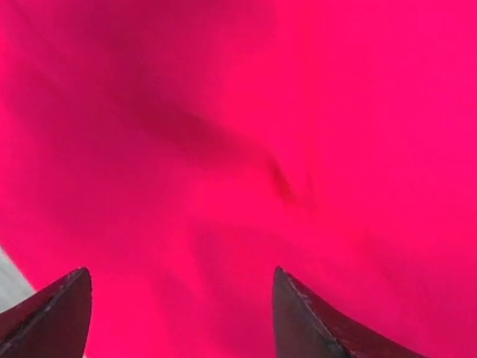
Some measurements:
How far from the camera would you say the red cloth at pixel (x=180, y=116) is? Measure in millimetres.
199 mm

